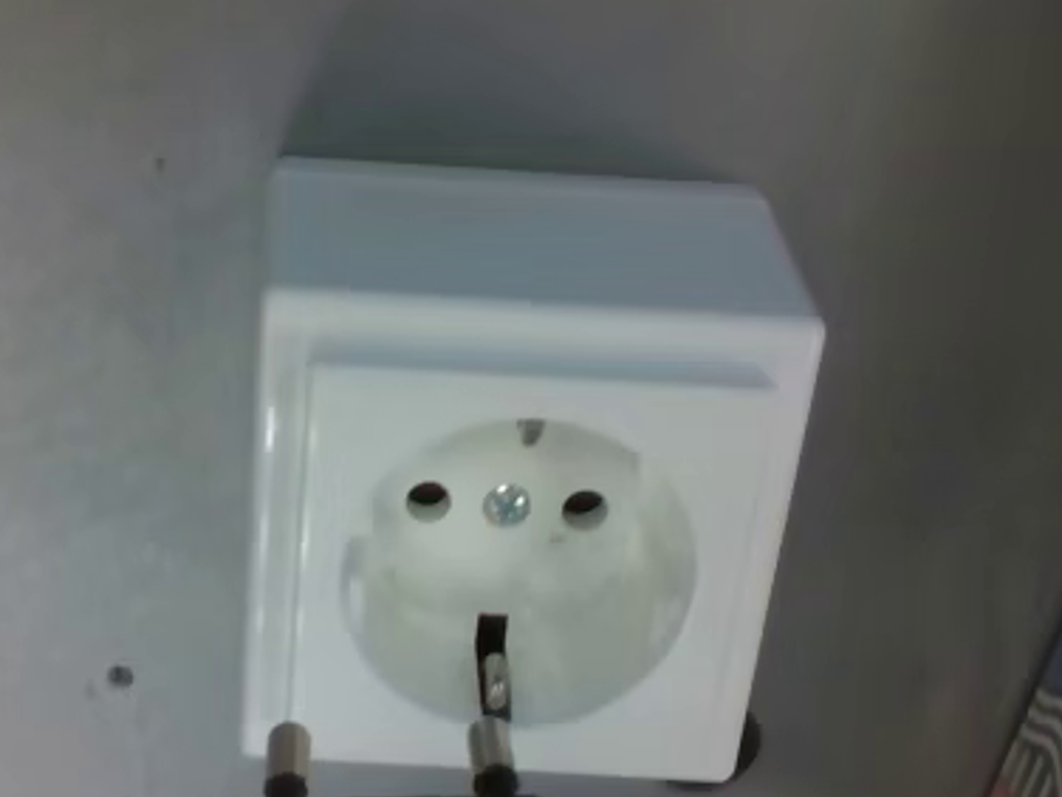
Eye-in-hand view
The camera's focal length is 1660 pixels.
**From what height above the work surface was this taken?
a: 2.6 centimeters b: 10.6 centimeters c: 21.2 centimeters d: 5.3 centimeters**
c

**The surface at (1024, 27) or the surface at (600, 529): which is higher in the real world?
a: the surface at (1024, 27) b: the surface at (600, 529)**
b

